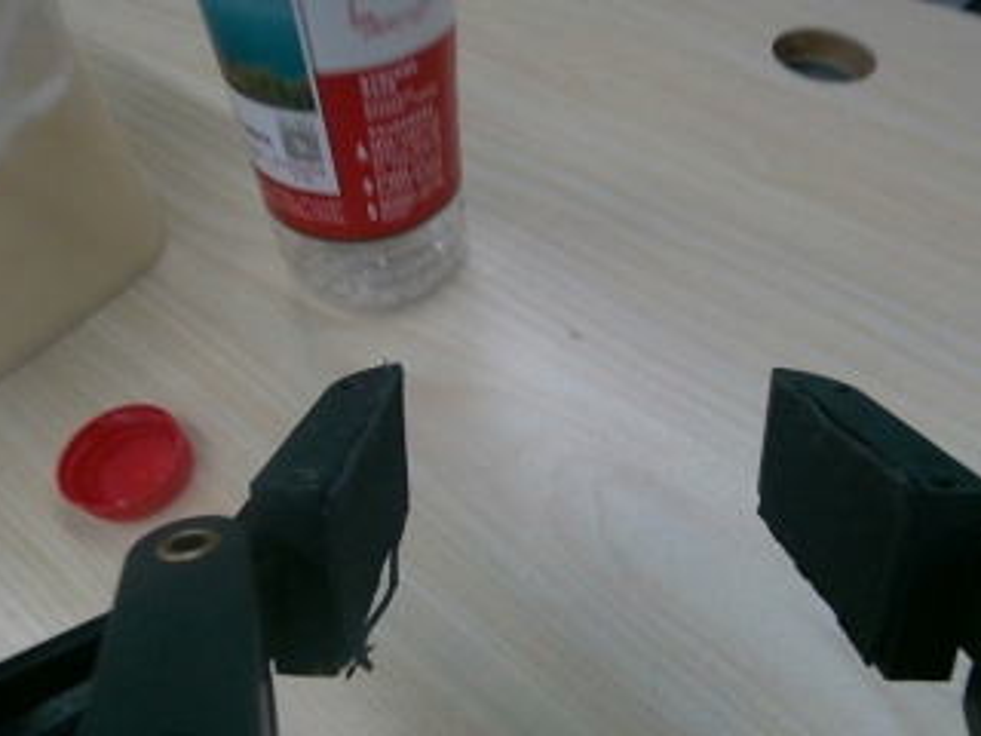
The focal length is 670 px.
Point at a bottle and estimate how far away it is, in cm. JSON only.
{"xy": [354, 139], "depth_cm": 16.9}
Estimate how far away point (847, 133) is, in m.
0.288
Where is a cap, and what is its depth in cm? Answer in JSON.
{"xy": [124, 461], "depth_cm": 19.2}
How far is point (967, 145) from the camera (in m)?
0.284
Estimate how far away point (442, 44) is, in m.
0.169
